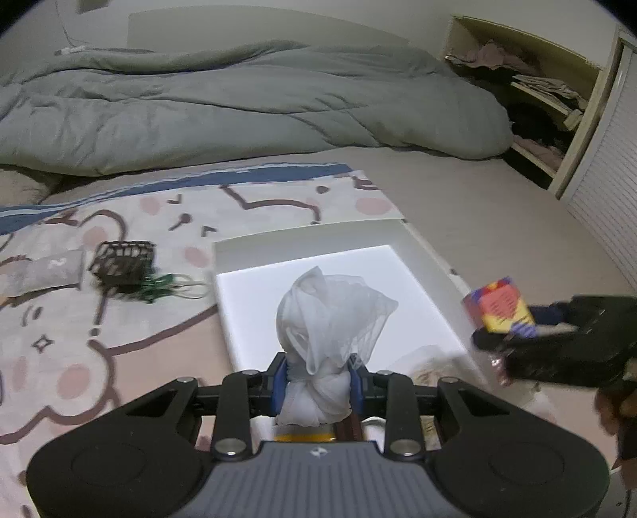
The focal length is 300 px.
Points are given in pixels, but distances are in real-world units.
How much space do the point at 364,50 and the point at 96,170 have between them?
934 millimetres

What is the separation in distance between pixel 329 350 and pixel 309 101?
2.252ft

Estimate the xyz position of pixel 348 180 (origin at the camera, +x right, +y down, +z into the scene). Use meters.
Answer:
(0.058, -0.209, 0.535)

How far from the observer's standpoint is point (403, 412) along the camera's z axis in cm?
7.7

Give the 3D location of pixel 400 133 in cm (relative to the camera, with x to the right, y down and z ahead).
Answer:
(23.5, -44.7, 73.8)

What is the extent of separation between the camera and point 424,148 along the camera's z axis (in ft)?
2.805

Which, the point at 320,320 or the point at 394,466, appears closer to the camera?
the point at 394,466

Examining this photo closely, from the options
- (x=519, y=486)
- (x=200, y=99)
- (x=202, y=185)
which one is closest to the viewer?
(x=519, y=486)

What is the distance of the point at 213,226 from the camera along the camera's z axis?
41.4cm

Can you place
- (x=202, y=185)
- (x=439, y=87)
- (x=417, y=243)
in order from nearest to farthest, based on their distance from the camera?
(x=417, y=243) → (x=202, y=185) → (x=439, y=87)

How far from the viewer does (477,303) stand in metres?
0.221

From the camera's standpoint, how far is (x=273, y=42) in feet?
2.389

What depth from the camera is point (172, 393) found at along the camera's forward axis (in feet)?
0.283

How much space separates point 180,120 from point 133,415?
644 mm

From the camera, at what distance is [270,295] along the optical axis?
0.350m

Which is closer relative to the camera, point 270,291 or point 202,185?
point 270,291

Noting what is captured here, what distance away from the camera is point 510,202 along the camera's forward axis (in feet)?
2.387

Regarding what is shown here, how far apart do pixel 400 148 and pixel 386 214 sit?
1.511 feet

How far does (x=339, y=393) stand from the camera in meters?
0.127

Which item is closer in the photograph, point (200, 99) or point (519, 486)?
point (519, 486)

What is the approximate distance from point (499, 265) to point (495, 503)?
0.563 m

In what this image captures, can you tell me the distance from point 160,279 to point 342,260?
0.240m

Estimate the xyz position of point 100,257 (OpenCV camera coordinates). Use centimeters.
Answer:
(-27.3, -4.3, 29.8)
